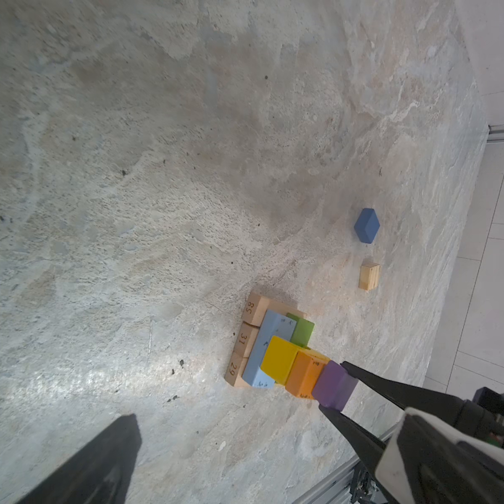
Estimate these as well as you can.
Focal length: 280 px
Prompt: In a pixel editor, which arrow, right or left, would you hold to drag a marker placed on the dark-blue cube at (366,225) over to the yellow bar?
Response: Left

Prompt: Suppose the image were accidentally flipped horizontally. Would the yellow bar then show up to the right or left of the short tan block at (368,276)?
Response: Right

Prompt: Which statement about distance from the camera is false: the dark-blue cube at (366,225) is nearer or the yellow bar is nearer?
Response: The dark-blue cube is nearer

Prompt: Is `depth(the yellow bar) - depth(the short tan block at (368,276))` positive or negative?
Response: Negative

